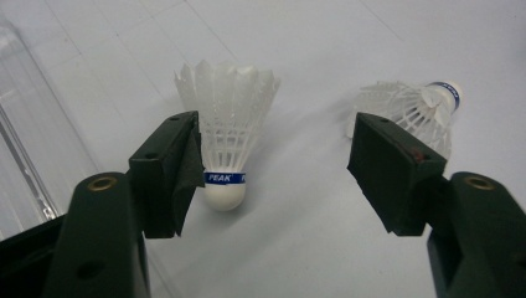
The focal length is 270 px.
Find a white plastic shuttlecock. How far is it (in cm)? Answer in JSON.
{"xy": [433, 103], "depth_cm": 16.6}
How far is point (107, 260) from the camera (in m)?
0.052
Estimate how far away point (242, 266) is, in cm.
16.0
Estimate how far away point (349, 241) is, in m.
0.167
